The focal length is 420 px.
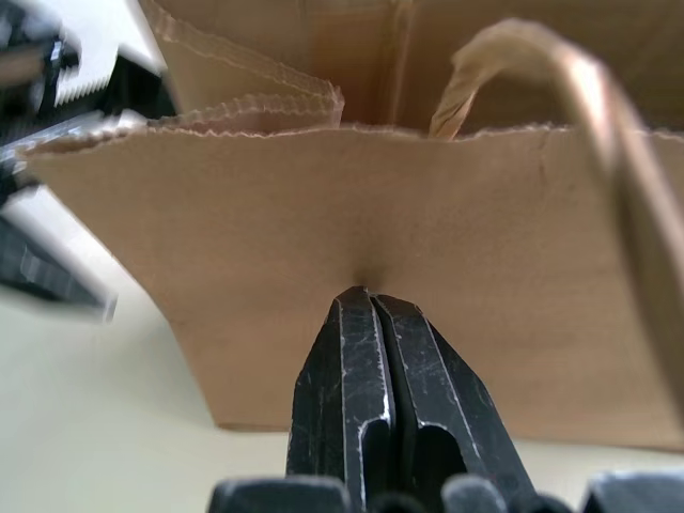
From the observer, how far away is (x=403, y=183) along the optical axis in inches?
3.24

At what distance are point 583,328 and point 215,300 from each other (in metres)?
0.09

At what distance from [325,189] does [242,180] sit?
1.7 cm

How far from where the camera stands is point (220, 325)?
0.12 metres

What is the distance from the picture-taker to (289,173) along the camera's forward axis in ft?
0.28

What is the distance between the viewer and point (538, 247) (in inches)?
3.58

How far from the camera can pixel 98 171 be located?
8.6 cm

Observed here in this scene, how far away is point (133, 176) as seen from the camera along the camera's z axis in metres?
0.09

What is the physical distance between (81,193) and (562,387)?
137mm

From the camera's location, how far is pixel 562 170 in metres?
0.08

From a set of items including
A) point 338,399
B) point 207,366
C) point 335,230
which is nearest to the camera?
point 338,399

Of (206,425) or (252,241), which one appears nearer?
(252,241)

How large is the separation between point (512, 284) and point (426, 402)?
0.05m

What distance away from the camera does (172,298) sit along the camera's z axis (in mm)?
113

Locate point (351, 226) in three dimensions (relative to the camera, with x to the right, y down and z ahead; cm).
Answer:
(0.3, -0.7, 9.0)

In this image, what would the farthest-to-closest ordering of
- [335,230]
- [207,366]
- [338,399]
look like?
[207,366] > [335,230] > [338,399]

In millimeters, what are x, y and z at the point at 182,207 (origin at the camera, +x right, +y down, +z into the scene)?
(-33, -11, 92)

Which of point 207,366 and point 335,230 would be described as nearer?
point 335,230

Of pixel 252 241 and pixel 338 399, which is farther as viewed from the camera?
pixel 252 241

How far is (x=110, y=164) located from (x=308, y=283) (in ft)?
0.16

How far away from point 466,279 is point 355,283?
0.085 ft

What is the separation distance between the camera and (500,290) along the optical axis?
0.10m

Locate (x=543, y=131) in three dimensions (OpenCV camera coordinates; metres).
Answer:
(0.036, -0.022, 0.074)
